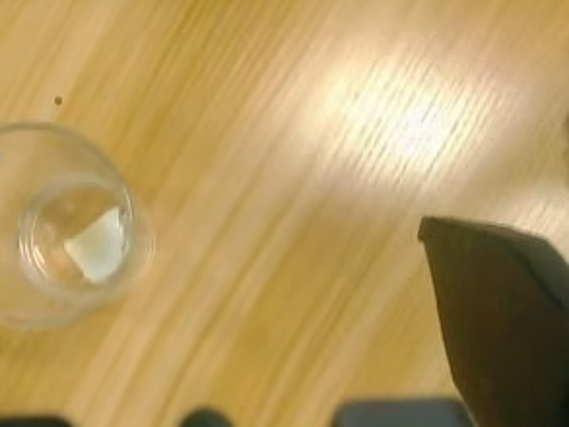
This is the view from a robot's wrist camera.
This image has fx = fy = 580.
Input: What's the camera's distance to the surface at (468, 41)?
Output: around 29.8 centimetres
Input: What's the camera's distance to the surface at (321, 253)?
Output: around 28.3 centimetres
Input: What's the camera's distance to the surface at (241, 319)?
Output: around 27.6 centimetres
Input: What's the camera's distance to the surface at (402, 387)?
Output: around 27.8 centimetres
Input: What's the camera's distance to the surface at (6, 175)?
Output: around 27.0 centimetres
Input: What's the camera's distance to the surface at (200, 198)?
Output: around 27.9 centimetres
